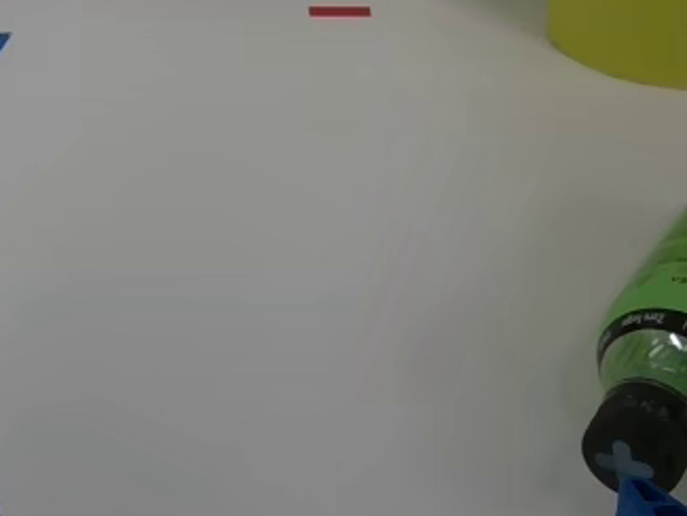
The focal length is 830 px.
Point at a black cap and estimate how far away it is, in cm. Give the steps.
Location: (656, 430)
Edges: (610, 488), (673, 390)
Size in pixels = √((673 − 610)² + (488 − 390)²) = 117 px
True size ≈ 3.6 cm
Depth = focal length × true size ÷ size in pixels = 830 × 3.6 ÷ 117 = 25.5 cm
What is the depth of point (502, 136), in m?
0.470
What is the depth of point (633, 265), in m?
0.375
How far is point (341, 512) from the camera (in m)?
0.272
